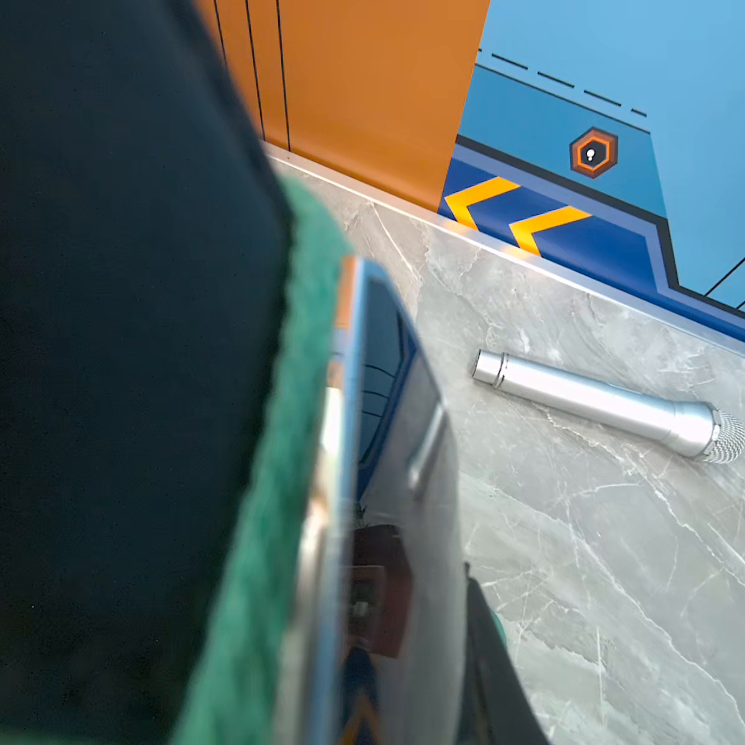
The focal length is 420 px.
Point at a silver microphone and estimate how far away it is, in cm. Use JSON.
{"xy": [608, 405], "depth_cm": 36.3}
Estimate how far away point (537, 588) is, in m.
0.305
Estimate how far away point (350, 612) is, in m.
0.077
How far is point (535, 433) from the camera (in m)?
0.370
